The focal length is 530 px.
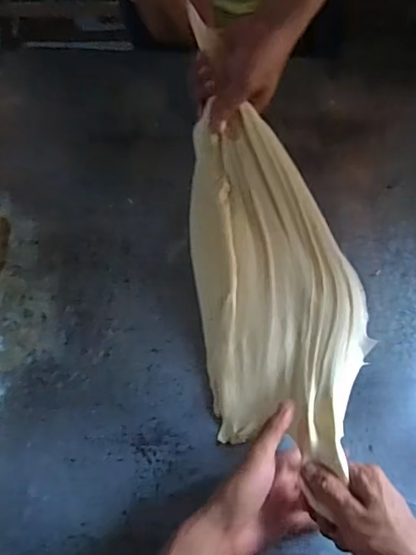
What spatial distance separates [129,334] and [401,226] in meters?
0.33

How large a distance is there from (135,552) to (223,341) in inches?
8.57

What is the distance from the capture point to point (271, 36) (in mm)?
579

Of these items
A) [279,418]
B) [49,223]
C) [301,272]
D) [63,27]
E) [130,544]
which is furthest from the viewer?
[63,27]

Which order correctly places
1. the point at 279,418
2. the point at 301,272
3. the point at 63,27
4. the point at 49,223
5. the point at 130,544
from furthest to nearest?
the point at 63,27, the point at 49,223, the point at 301,272, the point at 130,544, the point at 279,418

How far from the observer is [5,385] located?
55.5 cm

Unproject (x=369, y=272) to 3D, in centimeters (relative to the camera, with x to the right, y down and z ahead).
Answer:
(18.1, -0.4, 57.3)

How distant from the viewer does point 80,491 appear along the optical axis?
1.679 feet

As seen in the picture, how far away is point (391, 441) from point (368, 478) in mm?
113

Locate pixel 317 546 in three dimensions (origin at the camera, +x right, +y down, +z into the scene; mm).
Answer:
(105, 256, 479)

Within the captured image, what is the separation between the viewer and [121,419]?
0.53 metres

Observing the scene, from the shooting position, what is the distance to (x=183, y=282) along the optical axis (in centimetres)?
58.1

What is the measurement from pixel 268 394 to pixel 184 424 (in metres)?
0.09

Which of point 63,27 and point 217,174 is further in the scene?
point 63,27

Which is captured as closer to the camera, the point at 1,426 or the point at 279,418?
the point at 279,418

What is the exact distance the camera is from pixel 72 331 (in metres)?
0.57

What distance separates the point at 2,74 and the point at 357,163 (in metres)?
0.46

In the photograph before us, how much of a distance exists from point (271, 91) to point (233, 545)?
458mm

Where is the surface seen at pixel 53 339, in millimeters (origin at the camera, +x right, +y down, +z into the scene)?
(-158, 67, 568)

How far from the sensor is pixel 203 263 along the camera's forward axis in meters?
0.58

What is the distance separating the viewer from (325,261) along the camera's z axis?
566 mm

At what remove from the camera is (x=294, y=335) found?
1.767 feet

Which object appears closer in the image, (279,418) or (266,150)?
(279,418)
